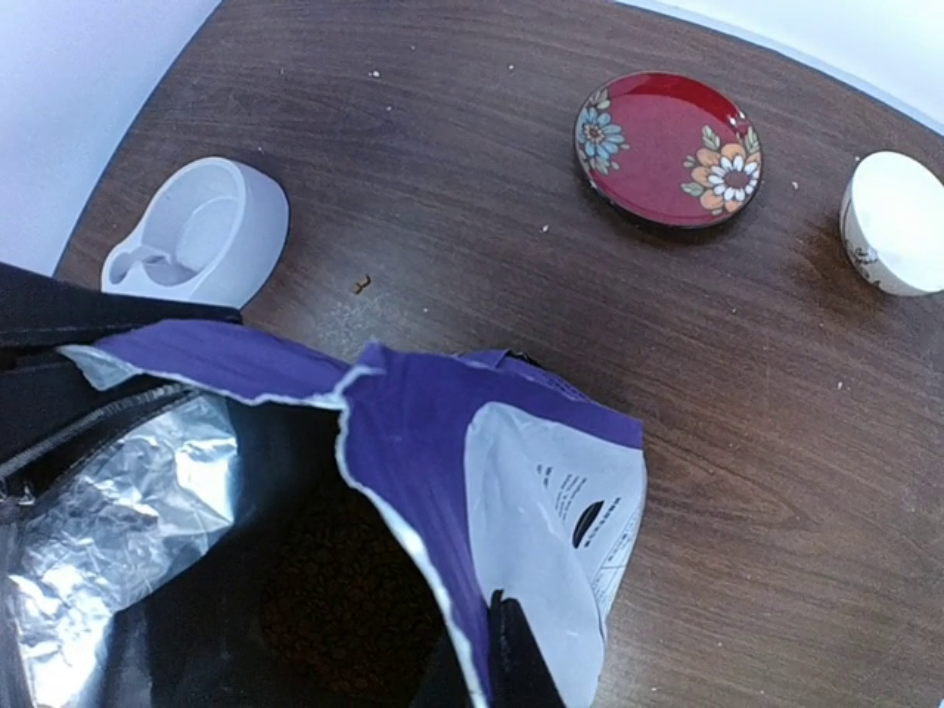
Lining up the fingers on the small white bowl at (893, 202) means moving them 31 centimetres right and 8 centimetres up.
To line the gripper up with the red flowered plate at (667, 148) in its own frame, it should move 15 centimetres right and 9 centimetres up.
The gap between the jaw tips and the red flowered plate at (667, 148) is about 39 centimetres.
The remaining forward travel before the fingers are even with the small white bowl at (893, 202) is 24 centimetres.
